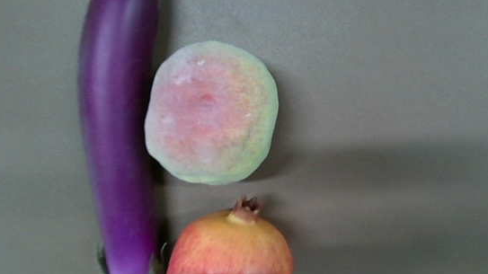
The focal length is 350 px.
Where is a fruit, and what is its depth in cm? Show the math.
Location: (213, 106)
Opposite edges: (198, 181), (226, 44)
Size in the image = √((226 − 198)² + (181 − 44)²) = 140 px
Physical size ≈ 7.3 cm
Distance from the camera = focal length × physical size / size in the image = 350 × 7.3 / 140 = 18.2 cm
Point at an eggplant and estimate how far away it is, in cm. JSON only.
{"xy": [121, 21], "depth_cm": 18.9}
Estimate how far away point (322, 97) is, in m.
0.225
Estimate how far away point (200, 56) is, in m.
0.170
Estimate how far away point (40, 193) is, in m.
0.256
